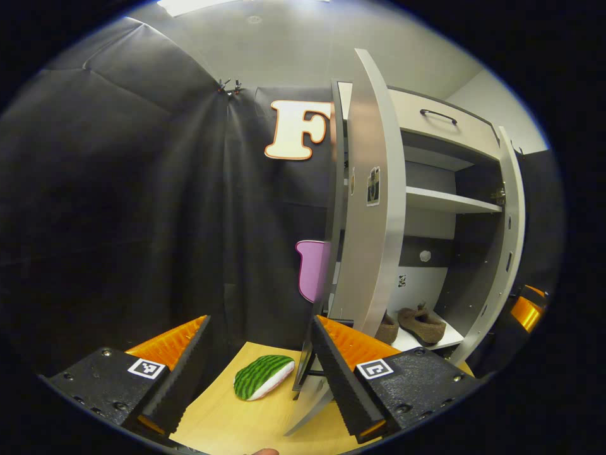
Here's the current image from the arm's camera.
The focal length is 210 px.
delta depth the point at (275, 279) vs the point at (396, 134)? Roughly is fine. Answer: 0.60 m.
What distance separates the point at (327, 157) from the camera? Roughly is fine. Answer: 0.70 m.
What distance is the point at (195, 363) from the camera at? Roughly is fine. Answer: 0.08 m.
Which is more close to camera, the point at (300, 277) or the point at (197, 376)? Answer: The point at (197, 376).
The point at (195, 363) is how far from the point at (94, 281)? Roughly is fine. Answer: 0.33 m.
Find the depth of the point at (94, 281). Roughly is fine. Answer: 0.20 m.
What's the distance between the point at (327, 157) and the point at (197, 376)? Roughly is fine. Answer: 0.76 m.
